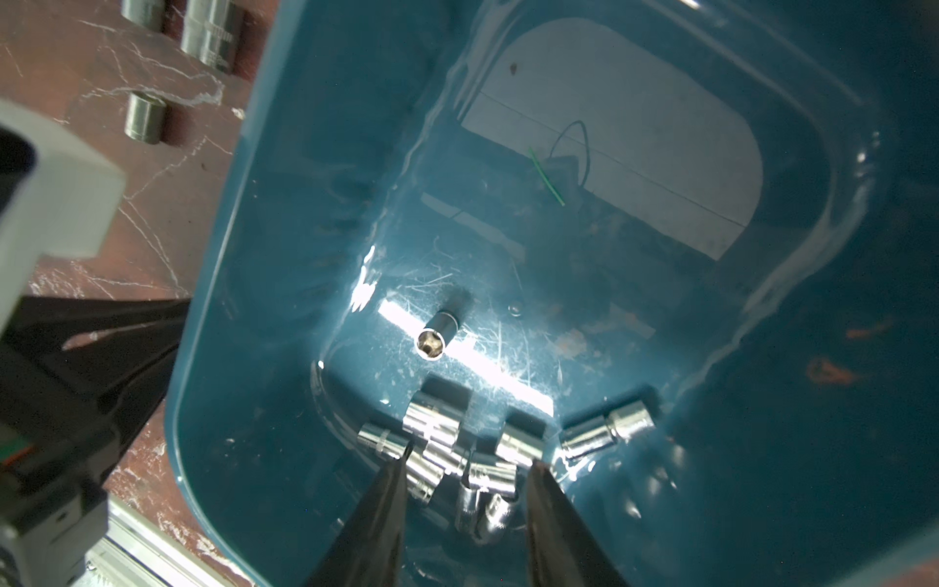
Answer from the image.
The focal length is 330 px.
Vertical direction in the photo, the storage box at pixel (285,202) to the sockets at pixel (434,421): down.
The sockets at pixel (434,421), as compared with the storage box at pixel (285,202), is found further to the right in the image.
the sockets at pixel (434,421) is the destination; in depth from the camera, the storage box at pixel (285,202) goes farther
